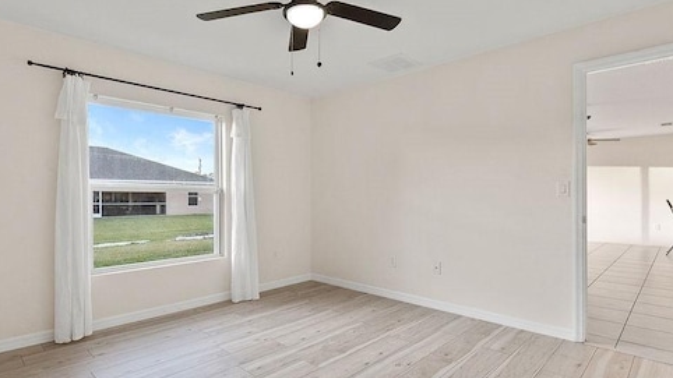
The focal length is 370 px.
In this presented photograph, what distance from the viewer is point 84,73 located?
3055 mm

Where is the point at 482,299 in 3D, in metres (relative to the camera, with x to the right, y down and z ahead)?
(1.35, 1.03, 3.45)

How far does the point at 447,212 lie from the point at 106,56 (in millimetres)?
3469

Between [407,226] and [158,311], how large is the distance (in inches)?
105

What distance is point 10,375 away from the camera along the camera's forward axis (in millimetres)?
2244

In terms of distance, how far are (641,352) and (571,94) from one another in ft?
6.49

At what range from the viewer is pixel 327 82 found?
4356 mm

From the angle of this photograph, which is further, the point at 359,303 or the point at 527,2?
the point at 359,303

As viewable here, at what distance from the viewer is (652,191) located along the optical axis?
8.11 metres

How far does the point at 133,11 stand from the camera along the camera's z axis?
104 inches

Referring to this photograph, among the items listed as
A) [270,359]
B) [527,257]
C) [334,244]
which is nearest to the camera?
[270,359]

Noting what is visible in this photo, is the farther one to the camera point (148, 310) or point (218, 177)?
point (218, 177)

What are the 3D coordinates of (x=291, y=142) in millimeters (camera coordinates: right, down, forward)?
(-596, -587, 4770)

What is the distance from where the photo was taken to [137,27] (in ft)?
9.40

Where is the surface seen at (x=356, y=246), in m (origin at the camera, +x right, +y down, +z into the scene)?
(0.24, 0.71, 4.51)

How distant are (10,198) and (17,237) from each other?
305mm

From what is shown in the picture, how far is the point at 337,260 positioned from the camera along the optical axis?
471 centimetres

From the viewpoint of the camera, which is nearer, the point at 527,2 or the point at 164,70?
the point at 527,2

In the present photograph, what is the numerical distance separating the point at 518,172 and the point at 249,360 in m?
2.68

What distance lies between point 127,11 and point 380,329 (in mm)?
3169

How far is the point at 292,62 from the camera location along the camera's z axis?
367 cm

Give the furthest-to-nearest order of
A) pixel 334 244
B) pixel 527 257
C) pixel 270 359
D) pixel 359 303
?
pixel 334 244
pixel 359 303
pixel 527 257
pixel 270 359

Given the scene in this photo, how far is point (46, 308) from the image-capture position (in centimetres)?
282
